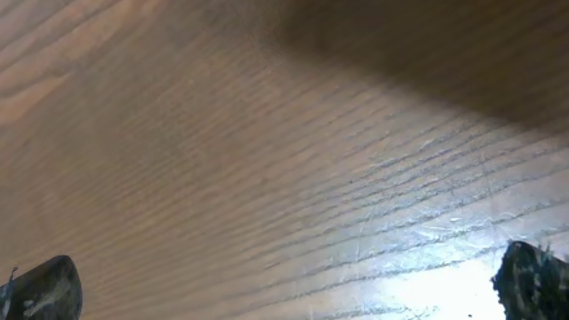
| depth to the surface at (230, 293) | 21.3 cm |
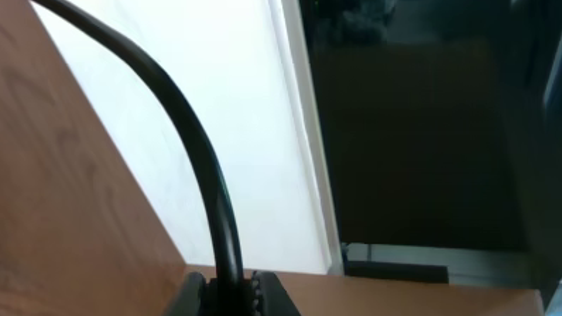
| depth to the surface at (58, 47) | 67.8 cm |
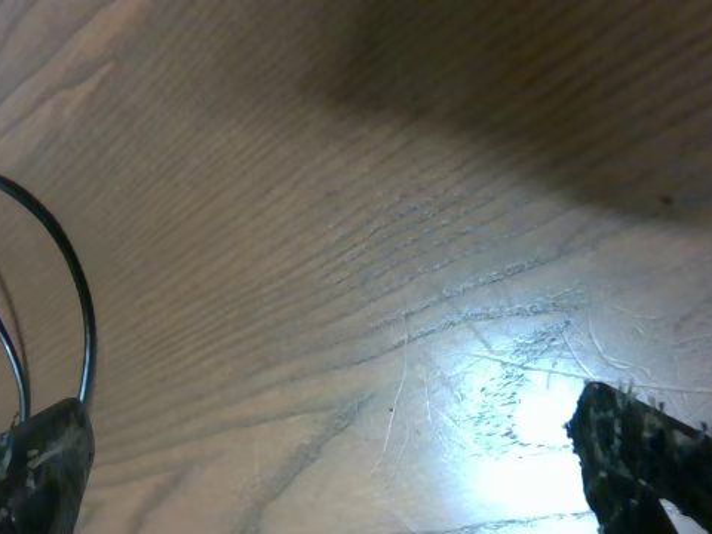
| depth to the surface at (556, 143) | 15.3 cm |
